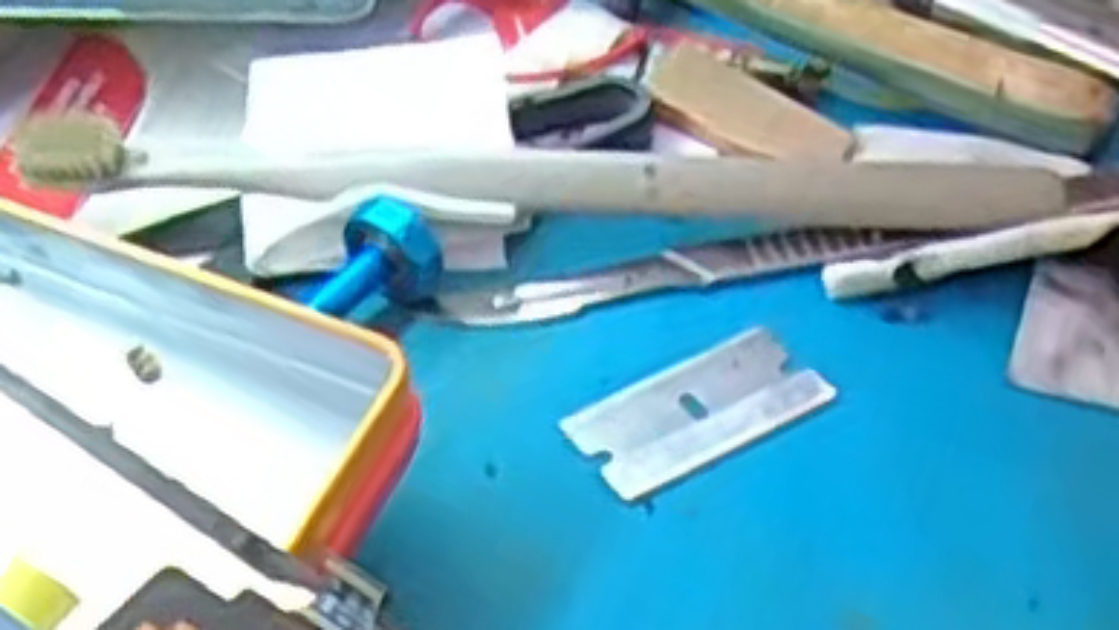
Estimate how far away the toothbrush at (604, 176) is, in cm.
28.6
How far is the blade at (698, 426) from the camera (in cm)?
26.2
